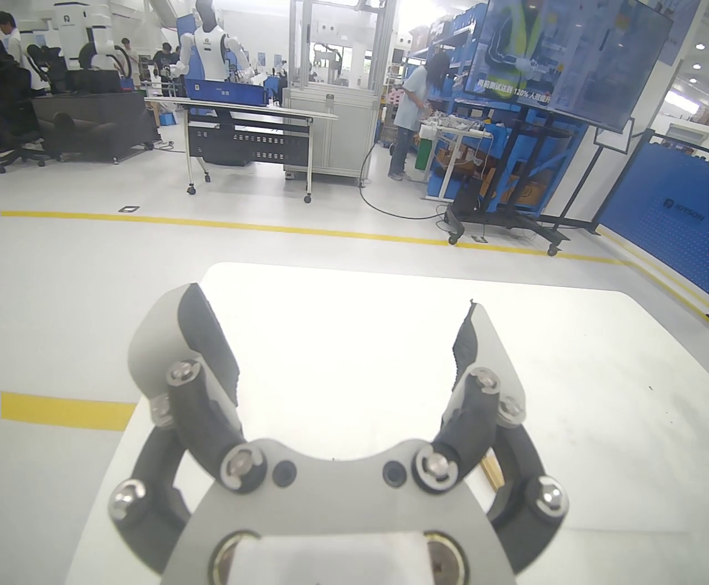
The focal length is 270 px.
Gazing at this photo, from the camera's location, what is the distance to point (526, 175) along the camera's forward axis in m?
2.441

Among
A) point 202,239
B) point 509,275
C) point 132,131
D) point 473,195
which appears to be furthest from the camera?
point 132,131

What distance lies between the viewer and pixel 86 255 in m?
1.491

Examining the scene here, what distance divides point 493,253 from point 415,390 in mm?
2247

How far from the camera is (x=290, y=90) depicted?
2422 mm

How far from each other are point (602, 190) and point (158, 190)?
4.466 meters

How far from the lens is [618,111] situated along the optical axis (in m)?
1.813

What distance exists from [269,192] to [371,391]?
2677 mm

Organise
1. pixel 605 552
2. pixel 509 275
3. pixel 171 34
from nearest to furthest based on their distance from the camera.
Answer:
pixel 605 552 < pixel 509 275 < pixel 171 34

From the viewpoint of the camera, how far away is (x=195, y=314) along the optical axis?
9.4 cm

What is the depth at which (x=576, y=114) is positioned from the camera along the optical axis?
1890 mm

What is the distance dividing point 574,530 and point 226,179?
10.682 feet

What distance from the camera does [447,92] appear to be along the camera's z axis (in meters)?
3.076

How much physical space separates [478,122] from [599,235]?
1.926 meters

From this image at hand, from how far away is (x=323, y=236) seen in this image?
6.777 feet

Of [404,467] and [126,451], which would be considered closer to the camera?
[404,467]

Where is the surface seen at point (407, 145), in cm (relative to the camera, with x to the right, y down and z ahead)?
(83.9, -194.8, 346.3)

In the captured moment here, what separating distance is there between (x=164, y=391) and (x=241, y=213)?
2374 millimetres

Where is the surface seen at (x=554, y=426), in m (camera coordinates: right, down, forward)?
(0.281, 0.179, 0.336)

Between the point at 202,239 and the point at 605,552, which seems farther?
the point at 202,239

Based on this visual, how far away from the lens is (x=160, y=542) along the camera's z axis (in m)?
0.056

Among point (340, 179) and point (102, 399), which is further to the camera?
point (340, 179)

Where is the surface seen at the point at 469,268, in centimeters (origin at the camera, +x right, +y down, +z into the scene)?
(93.8, -17.5, 196.0)
